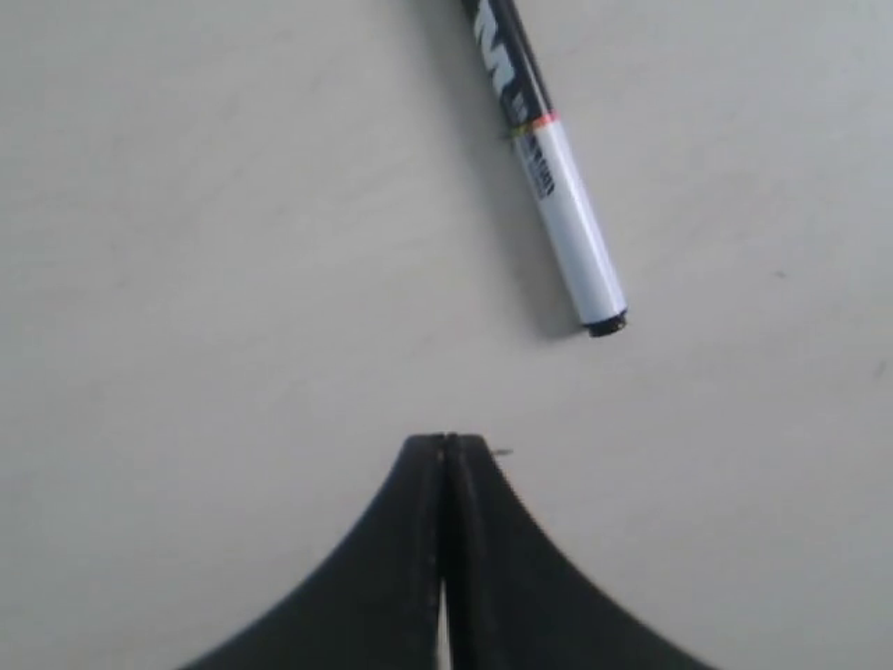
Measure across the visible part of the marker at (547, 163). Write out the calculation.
True size ≈ 1.6 cm
Opposite edges: (525, 171), (572, 154)
Size in the image = √((572 - 525)² + (171 - 154)²) = 50 px
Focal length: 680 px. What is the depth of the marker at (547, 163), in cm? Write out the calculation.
Distance from the camera = focal length × true size / size in the image = 680 × 1.6 / 50 = 21.8 cm
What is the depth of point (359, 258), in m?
0.228
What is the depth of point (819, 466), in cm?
25.5
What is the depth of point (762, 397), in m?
0.249
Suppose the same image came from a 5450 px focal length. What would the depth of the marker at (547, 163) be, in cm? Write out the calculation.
Distance from the camera = focal length × true size / size in the image = 5450 × 1.6 / 50 = 174.4 cm
